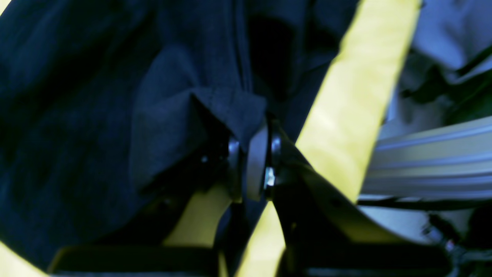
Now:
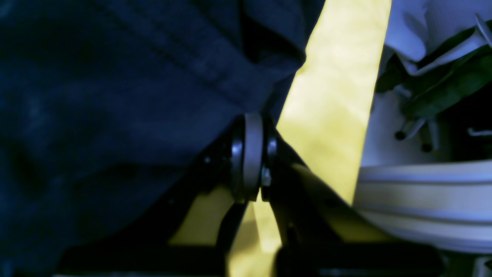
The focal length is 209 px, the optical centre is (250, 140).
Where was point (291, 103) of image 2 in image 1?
[325, 83]
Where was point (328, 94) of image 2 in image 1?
[351, 80]
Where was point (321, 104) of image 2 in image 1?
[346, 85]
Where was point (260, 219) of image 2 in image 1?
[305, 148]
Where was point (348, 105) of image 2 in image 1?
[366, 88]
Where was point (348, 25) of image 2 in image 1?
[368, 33]
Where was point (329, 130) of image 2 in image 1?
[352, 103]
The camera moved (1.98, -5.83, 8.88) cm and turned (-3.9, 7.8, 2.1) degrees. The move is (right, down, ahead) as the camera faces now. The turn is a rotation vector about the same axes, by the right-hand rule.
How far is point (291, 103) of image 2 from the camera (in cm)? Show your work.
Match in image 1: (325, 83)
Lens distortion: small
With the camera's turn undone = (325, 83) rotated by (3.9, -7.8, -2.1) degrees = (293, 68)
Disparity in y = 68 − 103 = -35 px
Pixels from centre = 68 − 140 = -72 px
Depth = (focal length × move down − pixels from centre × move ahead) / disparity = (209 × (-5.83) − (-72) × 8.88) / (-35) = (-1218.47 − (-639.36)) / (-35) = -579.11 / (-35) = 16.5 cm
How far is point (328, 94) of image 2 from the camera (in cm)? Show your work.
Match in image 1: (351, 80)
Lens distortion: small
With the camera's turn undone = (351, 80) rotated by (3.9, -7.8, -2.1) degrees = (317, 65)
Disparity in y = 65 − 94 = -29 px
Pixels from centre = 65 − 140 = -75 px
Depth = (focal length × move down − pixels from centre × move ahead) / disparity = (209 × (-5.83) − (-75) × 8.88) / (-29) = (-1218.47 − (-666)) / (-29) = -552.47 / (-29) = 19.1 cm
